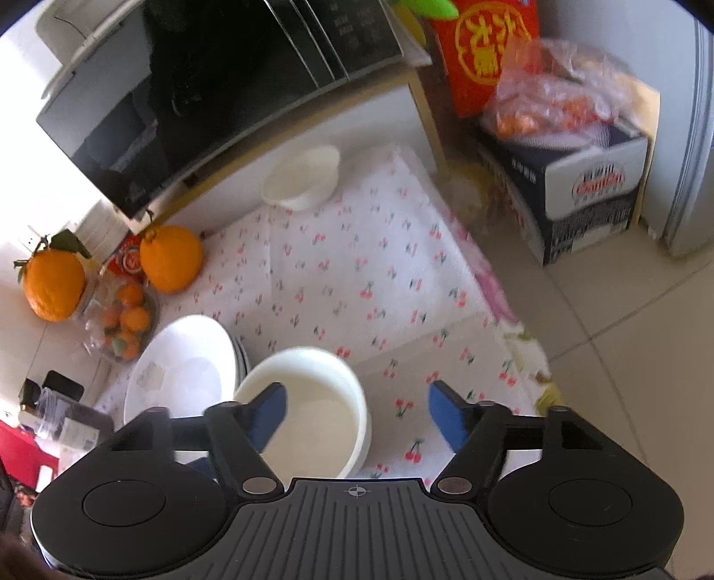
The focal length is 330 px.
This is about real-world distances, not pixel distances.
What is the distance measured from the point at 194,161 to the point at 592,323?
68.0cm

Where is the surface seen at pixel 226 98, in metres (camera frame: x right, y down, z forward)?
(-0.160, -0.254, 0.323)

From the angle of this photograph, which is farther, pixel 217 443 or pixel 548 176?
pixel 548 176

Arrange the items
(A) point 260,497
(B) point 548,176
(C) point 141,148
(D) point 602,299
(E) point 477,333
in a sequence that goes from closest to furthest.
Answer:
(A) point 260,497
(E) point 477,333
(C) point 141,148
(B) point 548,176
(D) point 602,299

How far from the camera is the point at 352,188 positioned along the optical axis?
1.332 ft

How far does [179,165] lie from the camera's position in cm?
36.9

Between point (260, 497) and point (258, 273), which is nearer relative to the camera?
point (260, 497)

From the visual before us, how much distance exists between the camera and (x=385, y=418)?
0.240 meters

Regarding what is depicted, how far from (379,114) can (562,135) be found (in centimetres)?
30.1

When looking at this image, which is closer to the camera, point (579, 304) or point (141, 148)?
point (141, 148)

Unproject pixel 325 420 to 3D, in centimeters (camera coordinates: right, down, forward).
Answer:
(-2.6, 8.7, 24.8)

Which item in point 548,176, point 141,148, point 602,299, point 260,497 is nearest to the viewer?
point 260,497

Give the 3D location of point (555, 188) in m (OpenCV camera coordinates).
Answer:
(0.303, -0.184, 0.423)

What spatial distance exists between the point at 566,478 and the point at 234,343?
28.4 centimetres

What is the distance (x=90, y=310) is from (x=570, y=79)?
76.2 centimetres

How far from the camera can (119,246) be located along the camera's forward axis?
41.7cm

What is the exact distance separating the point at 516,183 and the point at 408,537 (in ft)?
1.928

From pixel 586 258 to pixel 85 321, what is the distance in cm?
86.7

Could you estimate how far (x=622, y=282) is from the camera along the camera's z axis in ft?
1.608

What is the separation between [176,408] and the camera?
30.8 cm

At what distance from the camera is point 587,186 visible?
0.423 metres

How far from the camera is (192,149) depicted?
1.175ft

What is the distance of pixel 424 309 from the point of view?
0.894ft
